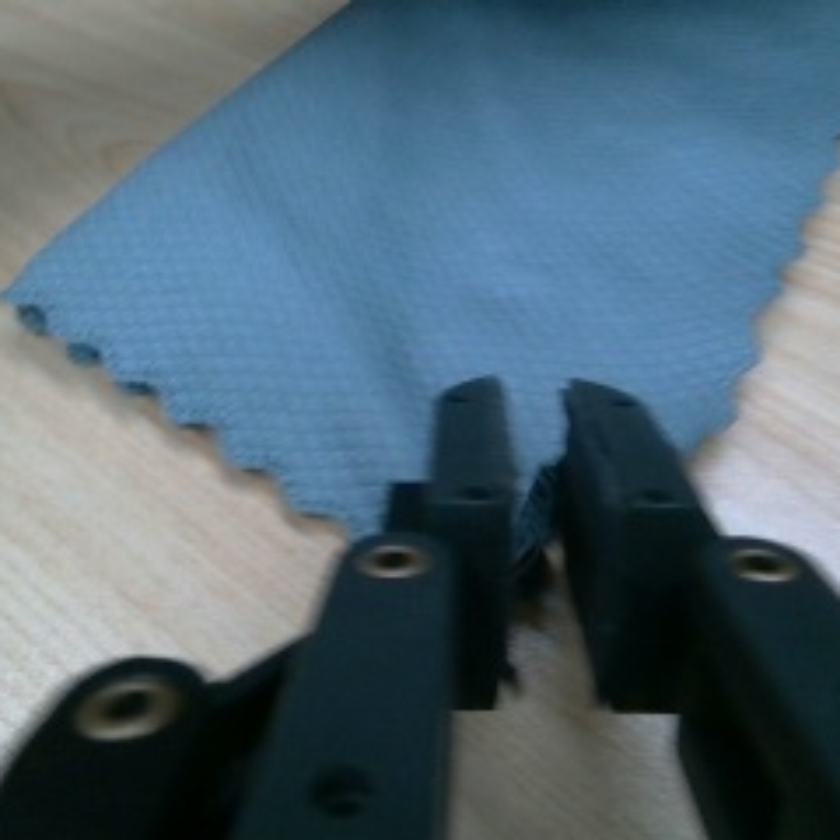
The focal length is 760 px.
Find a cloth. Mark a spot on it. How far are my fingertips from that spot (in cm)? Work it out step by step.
Where the fingertips would meet: at (531, 464), depth ≈ 11.2 cm
Cloth: at (502, 187), depth ≈ 16.1 cm
Forward = object depth − fingertip depth = 16.1 − 11.2 = 4.9 cm
Right of the fingertips ≈ -0.2 cm
Down from the fingertips ≈ -5.6 cm
Distance = √(forward² + right² + down²) = √(4.9² + (-0.2)² + (-5.6)²) = 7.4 cm
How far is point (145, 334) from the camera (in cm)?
13.0
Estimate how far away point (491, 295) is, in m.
0.137
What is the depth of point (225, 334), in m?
0.129
